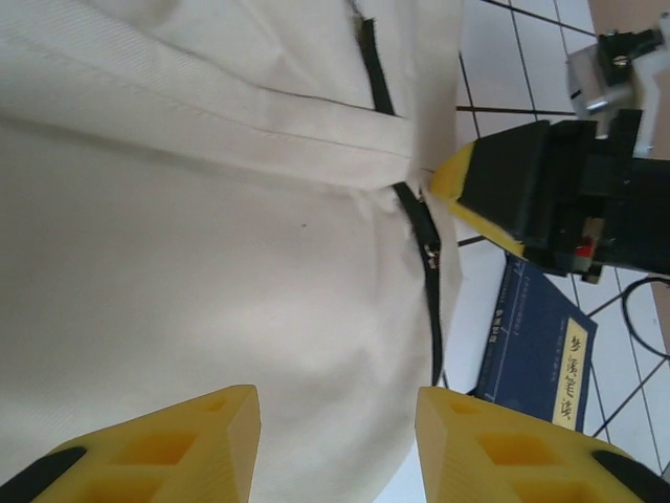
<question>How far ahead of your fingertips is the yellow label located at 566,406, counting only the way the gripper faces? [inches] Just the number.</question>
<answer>6.9</answer>
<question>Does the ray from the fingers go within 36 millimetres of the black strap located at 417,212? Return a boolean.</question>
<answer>false</answer>
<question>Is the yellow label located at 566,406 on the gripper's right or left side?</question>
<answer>right</answer>
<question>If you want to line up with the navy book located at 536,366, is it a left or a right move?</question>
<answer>right</answer>
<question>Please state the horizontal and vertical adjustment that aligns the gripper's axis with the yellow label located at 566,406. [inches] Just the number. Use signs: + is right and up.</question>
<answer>[7.4, -7.3]</answer>
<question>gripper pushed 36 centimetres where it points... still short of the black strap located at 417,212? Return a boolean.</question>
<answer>false</answer>
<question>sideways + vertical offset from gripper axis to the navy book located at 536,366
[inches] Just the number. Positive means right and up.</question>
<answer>[6.1, -5.7]</answer>
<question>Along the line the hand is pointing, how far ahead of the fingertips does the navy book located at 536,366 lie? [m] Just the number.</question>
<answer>0.177</answer>
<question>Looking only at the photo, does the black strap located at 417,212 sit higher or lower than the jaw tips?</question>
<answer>higher</answer>
